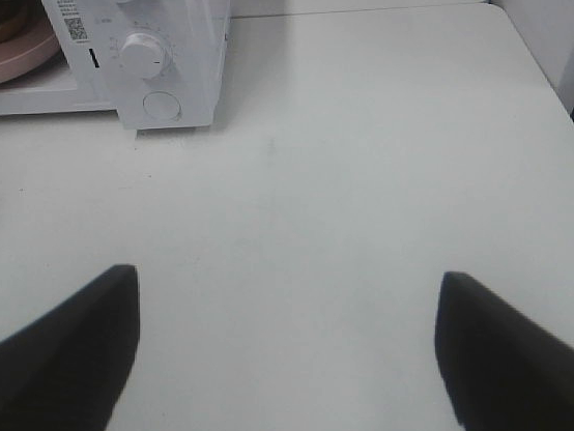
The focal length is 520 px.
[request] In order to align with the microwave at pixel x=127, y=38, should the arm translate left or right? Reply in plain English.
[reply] Looks like left.
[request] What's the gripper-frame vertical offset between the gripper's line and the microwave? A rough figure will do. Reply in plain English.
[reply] Roughly 18 millimeters up.
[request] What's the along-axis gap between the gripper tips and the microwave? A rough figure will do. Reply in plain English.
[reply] Around 355 millimeters to go.
